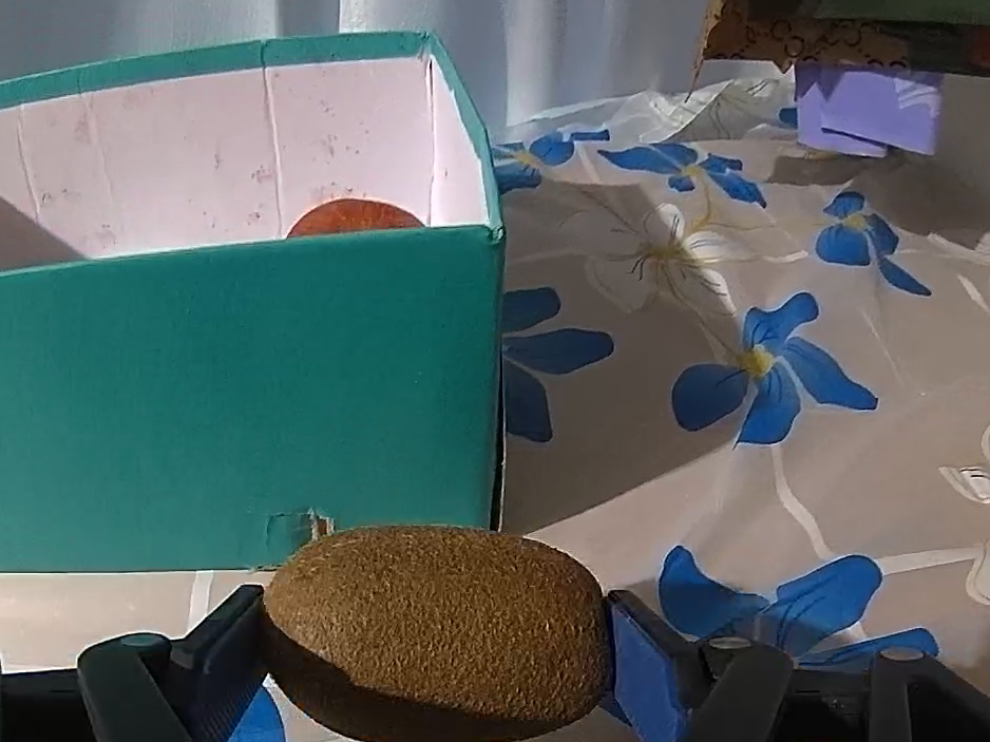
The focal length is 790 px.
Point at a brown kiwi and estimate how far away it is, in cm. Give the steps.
Pixel: (440, 632)
Opposite edges: (262, 636), (608, 636)
Size in the image = 608 - 262 = 346 px
Real size: about 5.6 cm
Depth = focal length * real size / size in the image = 790 * 5.6 / 346 = 12.8 cm
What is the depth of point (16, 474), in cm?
20.0
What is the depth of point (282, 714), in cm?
19.5
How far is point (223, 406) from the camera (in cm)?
19.0
